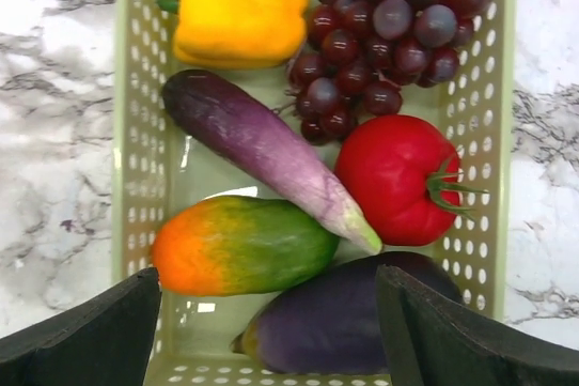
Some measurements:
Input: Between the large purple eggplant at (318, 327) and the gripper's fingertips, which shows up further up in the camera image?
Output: The gripper's fingertips are further up in the camera image.
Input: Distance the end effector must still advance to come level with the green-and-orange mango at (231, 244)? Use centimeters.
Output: 6.8 centimeters ahead.
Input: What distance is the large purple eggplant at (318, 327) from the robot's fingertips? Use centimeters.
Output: The large purple eggplant at (318, 327) is 11.3 centimeters away.
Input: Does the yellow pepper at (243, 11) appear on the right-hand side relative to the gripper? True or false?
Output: false
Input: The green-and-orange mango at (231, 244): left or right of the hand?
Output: I'd say left.
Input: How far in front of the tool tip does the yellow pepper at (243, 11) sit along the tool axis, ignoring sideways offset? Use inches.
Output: 6.3 inches ahead.
